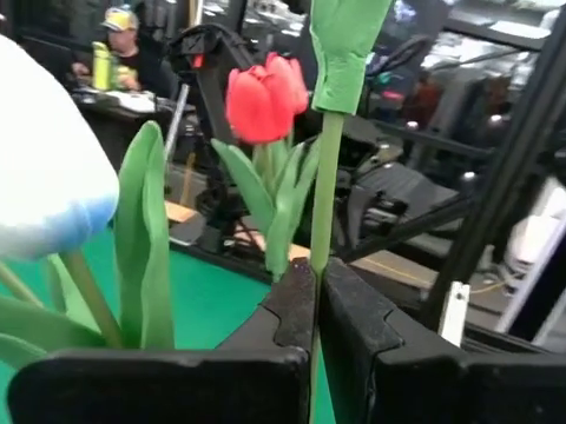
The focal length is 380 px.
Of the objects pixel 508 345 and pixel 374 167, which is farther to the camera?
pixel 508 345

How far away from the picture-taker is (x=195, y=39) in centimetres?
60.8

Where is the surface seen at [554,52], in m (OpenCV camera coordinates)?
(0.305, -0.179, 0.432)

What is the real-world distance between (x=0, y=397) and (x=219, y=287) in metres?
0.303

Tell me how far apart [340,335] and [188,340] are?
17.22 inches

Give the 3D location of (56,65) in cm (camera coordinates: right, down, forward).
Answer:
(-125.5, -81.1, 206.8)

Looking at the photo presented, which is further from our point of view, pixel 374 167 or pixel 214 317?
pixel 214 317

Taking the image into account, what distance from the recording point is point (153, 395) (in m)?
0.035

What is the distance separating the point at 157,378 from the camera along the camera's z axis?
0.035 metres

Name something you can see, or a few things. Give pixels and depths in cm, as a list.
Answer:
- stem (326, 206): 10.2 cm
- green leaf (348, 34): 9.3 cm

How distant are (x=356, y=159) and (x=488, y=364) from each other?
0.380 meters

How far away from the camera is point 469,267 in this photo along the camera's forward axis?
51.5 cm

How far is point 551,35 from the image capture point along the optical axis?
17.04 inches

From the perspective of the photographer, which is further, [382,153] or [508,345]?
[508,345]

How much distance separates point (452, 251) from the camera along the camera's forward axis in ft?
1.711

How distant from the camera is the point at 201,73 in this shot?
60.9 cm

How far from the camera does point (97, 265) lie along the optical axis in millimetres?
580

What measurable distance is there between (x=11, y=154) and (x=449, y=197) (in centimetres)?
52.3
